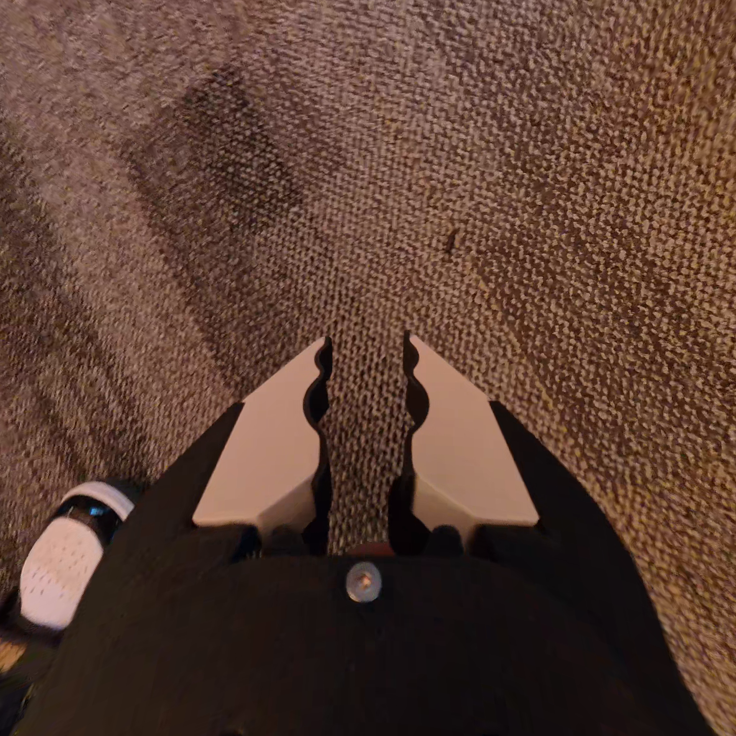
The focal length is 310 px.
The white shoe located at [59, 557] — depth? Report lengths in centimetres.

21.5 cm.

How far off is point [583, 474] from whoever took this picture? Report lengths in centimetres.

18.5 cm.

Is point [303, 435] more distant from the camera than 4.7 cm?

Yep.

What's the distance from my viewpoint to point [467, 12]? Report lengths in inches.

7.7 in.

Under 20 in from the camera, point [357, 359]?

Yep.

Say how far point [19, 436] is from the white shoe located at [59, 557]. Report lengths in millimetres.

130 mm.

